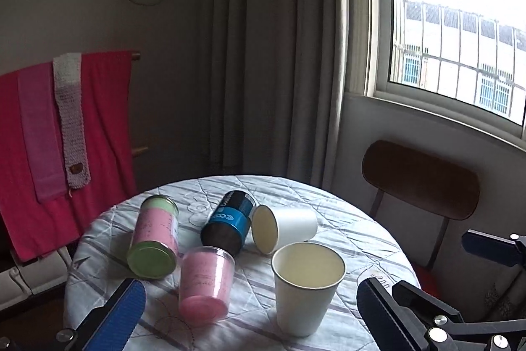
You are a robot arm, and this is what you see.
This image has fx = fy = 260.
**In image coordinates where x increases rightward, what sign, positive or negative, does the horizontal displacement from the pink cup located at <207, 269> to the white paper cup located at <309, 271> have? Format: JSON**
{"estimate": "positive"}

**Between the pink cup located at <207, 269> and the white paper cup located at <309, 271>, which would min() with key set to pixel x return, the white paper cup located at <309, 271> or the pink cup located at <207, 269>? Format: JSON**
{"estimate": "the pink cup"}

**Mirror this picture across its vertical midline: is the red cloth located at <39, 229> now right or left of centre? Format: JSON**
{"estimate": "right"}

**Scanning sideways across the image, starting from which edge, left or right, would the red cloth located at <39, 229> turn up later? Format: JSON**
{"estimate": "right"}

